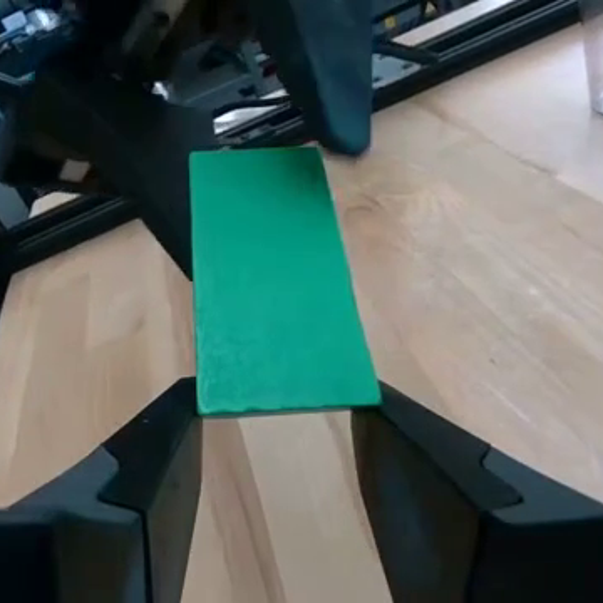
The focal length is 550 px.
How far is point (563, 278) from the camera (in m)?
0.271
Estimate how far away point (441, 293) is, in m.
0.294
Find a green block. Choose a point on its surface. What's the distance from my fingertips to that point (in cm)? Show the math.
Where the fingertips would meet: pixel (278, 396), depth ≈ 10.9 cm
Green block: pixel (283, 357), depth ≈ 9.3 cm
Ahead = object depth − fingertip depth = 9.3 − 10.9 = -1.6 cm
Right of the fingertips ≈ -0.1 cm
Down from the fingertips ≈ -0.9 cm
Straight-line distance = √(ahead² + right² + down²) = √((-1.6)² + (-0.1)² + (-0.9)²) = 1.8 cm
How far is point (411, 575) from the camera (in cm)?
7.8
